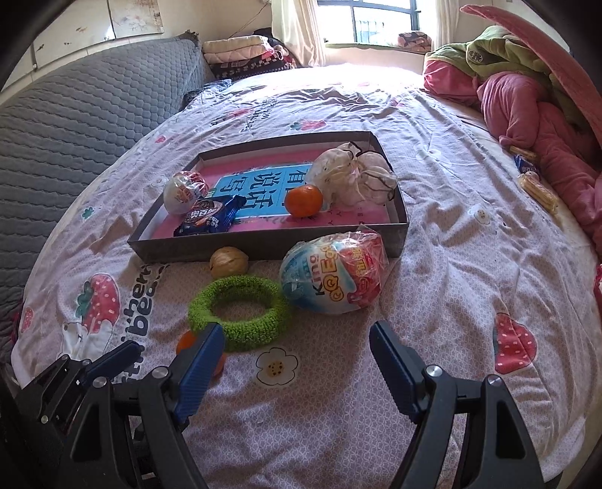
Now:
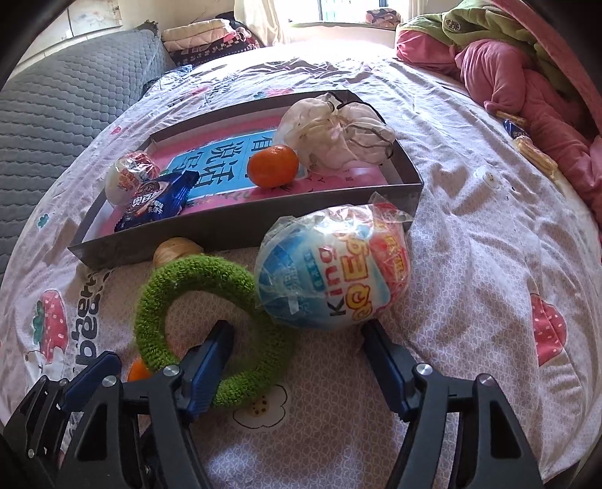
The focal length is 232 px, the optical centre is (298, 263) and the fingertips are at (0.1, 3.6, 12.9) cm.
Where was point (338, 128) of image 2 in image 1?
[355, 173]
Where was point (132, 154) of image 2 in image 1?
[186, 171]
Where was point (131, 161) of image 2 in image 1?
[187, 179]
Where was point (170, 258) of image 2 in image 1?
[224, 261]
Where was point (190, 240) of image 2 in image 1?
[239, 250]
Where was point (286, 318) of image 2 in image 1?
[292, 298]
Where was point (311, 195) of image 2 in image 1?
[328, 228]
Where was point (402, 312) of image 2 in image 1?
[388, 310]
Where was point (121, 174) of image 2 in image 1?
[179, 189]
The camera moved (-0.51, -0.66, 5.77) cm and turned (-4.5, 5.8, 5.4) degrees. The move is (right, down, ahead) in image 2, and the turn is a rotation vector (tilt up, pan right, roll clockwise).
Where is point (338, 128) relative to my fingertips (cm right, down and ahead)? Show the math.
In image 1: (355, 173)
Lens distortion: too large to triangulate
Depth by eye ≈ 14.6 cm
Right of the camera ≈ 2.9 cm
Down from the camera ≈ -9.9 cm
From the fingertips = (right, down, depth) − fingertips = (2.9, -9.9, 14.6) − (0.1, 3.6, 12.9) = (2.8, -13.5, 1.7) cm
Would the fingertips close on that exact spot? no
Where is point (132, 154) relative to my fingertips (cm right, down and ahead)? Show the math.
In image 1: (186, 171)
Lens distortion: too large to triangulate
Depth by eye ≈ 18.5 cm
Right of the camera ≈ -18.4 cm
Down from the camera ≈ -12.1 cm
From the fingertips = (right, down, depth) − fingertips = (-18.4, -12.1, 18.5) − (0.1, 3.6, 12.9) = (-18.5, -15.7, 5.6) cm
Would the fingertips close on that exact spot? no
